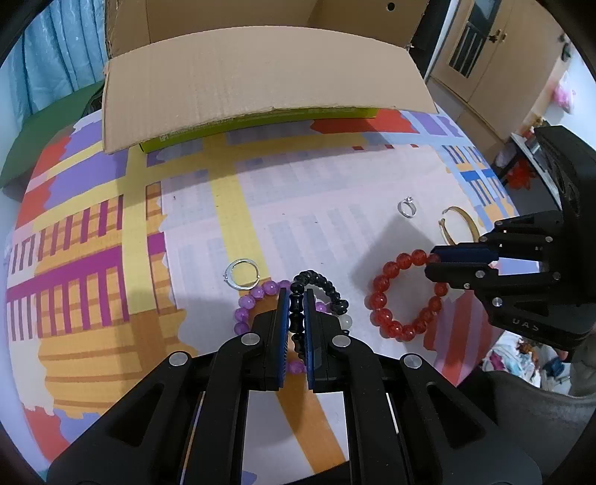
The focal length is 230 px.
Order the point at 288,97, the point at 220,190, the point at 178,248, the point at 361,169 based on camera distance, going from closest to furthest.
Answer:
the point at 288,97, the point at 178,248, the point at 220,190, the point at 361,169

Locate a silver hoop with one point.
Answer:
(241, 273)

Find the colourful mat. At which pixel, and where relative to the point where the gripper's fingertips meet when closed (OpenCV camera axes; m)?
(298, 209), offset (0.004, -0.063, 0.063)

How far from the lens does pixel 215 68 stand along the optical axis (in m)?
0.118

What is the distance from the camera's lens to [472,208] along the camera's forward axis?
0.242 meters

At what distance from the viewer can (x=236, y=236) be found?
0.174 m

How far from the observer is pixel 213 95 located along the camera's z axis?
12.0 cm

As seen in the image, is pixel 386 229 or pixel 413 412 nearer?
pixel 413 412

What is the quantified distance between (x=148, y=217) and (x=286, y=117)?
0.183 meters

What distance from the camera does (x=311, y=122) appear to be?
25.1cm

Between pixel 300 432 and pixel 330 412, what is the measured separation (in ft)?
0.085

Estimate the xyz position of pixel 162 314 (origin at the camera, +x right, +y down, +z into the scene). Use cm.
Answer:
(-9.4, 5.1, 13.9)

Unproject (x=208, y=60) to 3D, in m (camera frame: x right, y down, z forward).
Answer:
(-0.060, -0.128, 0.115)

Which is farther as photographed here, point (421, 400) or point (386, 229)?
point (386, 229)

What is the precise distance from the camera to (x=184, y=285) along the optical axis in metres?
0.151

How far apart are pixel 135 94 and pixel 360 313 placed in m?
0.227

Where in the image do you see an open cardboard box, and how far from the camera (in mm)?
(253, 82), 127 mm

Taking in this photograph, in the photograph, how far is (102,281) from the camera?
0.452 ft

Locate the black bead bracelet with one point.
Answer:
(328,289)

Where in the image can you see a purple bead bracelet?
(248, 303)

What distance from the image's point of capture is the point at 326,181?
0.695 feet

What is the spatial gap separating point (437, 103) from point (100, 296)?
1.771 meters
